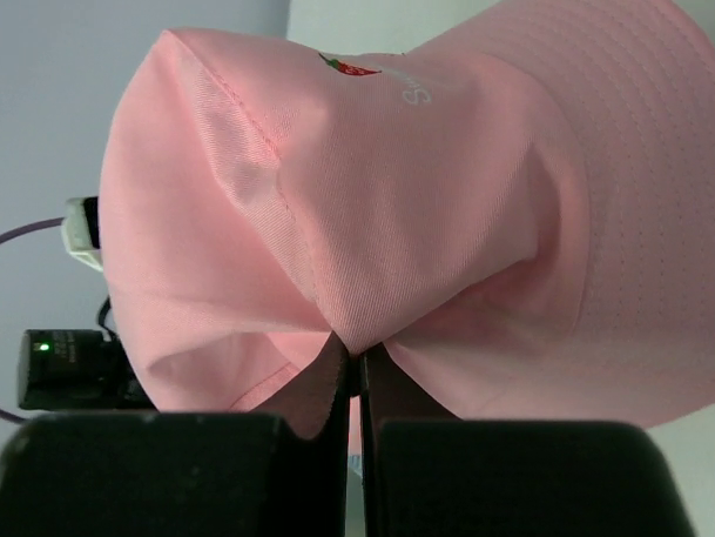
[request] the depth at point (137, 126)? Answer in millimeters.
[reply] Roughly 151 millimetres
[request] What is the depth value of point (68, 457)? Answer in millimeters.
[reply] Roughly 33 millimetres
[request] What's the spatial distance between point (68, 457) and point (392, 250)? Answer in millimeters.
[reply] Roughly 92 millimetres
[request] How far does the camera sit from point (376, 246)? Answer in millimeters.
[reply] Roughly 118 millimetres
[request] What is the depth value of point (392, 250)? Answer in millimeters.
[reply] Roughly 118 millimetres
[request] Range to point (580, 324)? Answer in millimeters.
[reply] Roughly 159 millimetres
